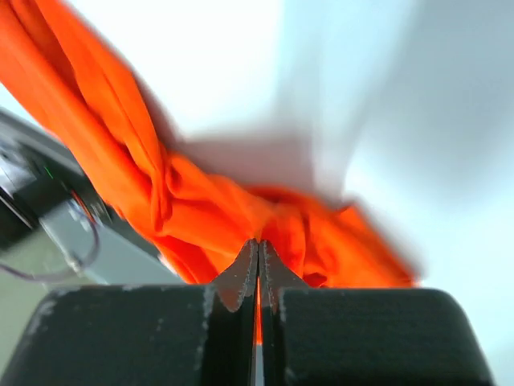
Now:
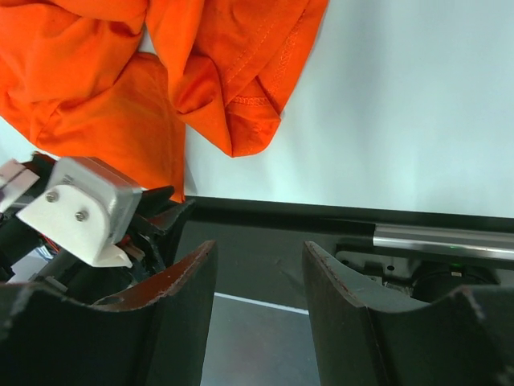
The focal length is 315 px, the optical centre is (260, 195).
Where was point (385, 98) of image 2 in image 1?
out of view
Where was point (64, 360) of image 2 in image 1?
on the gripper
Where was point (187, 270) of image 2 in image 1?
on the gripper
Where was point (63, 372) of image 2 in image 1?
on the gripper
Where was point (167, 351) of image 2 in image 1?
on the gripper
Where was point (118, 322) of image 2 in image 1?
on the gripper
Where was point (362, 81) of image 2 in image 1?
out of view
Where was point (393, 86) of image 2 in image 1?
out of view
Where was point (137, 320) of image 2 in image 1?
on the gripper
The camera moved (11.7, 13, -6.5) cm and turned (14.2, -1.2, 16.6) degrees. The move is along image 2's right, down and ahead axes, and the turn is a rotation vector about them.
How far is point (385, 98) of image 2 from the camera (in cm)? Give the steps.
In image 1: out of view, so can't triangulate
Estimated depth ≈ 22.1 cm
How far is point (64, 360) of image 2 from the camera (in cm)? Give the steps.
In image 1: it moves with the camera, so can't triangulate
Estimated depth ≈ 4.1 cm
